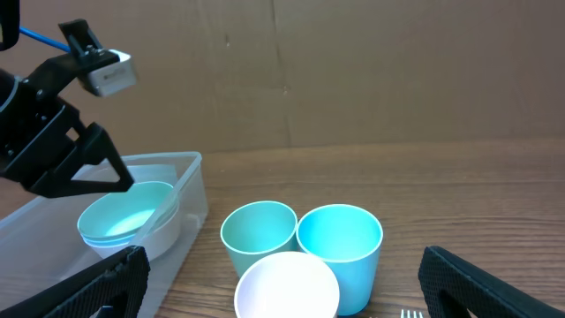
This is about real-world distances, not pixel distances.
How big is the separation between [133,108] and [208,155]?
0.202m

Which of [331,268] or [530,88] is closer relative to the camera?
[331,268]

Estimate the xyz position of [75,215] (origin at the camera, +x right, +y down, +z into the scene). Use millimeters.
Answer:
(-285, 80, 396)

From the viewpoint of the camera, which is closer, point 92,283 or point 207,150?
point 92,283

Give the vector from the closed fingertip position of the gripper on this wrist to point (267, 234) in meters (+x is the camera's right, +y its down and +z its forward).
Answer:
(-0.014, 0.051, 0.226)

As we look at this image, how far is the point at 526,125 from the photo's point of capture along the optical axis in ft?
1.745

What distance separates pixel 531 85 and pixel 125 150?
86.4 centimetres

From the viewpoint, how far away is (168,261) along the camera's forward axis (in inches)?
12.88

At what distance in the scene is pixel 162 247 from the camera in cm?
31.3

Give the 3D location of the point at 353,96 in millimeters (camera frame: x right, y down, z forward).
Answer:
(145, -121, 565)

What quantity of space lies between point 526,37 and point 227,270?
595 mm

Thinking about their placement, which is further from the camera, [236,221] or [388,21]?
[388,21]

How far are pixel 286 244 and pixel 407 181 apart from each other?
0.965ft

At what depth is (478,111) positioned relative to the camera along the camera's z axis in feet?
1.759

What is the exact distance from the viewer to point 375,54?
524mm

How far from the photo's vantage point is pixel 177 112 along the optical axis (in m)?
0.643

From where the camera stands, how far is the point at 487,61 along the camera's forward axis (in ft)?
1.631

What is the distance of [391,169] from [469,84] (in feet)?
0.706

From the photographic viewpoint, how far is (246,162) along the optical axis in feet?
1.984

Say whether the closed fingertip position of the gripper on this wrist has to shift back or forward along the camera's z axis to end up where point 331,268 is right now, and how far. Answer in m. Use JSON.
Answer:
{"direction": "forward", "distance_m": 0.134}

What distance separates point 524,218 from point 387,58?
0.326 meters

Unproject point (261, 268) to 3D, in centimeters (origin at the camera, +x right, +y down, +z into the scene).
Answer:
(-1.5, 8.9, 23.0)

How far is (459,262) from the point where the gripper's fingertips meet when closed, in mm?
52

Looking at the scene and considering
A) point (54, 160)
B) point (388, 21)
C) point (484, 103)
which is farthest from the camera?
point (484, 103)

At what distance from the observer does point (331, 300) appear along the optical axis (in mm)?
197

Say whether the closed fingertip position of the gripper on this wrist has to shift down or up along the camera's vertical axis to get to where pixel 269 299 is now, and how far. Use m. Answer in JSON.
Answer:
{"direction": "down", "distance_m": 0.072}

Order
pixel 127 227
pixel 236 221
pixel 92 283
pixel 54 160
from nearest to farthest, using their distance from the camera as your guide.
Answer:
pixel 92 283 < pixel 54 160 < pixel 236 221 < pixel 127 227
